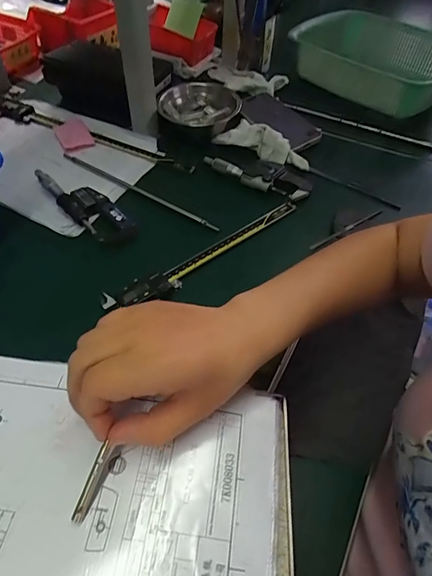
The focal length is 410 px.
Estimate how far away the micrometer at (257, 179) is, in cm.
59.1
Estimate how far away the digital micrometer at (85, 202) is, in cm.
54.7
